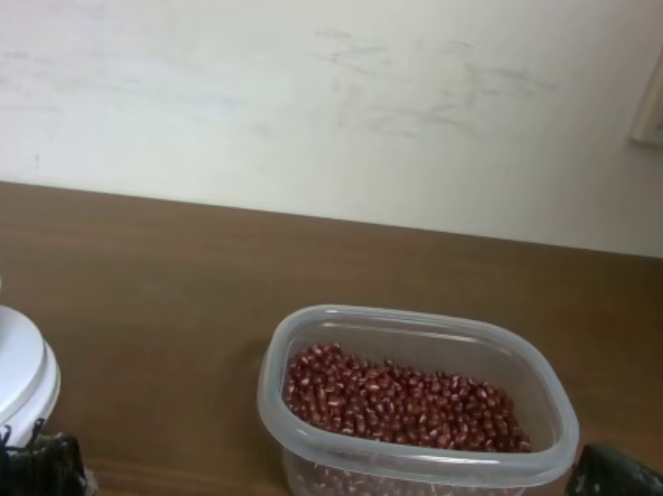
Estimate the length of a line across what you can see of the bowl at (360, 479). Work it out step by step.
Actual size ~ 15.6 cm
Opposite edges: (259, 404), (577, 433)
Apparent size = sqrt((577 - 259)**2 + (433 - 404)**2) = 319 px
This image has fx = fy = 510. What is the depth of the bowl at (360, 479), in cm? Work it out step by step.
Depth = focal length * actual size / apparent size = 510 * 15.6 / 319 = 24.9 cm
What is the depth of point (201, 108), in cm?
56.5
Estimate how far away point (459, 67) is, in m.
0.539
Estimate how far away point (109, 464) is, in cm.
28.4
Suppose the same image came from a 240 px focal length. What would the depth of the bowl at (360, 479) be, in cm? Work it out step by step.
Depth = focal length * actual size / apparent size = 240 * 15.6 / 319 = 11.7 cm
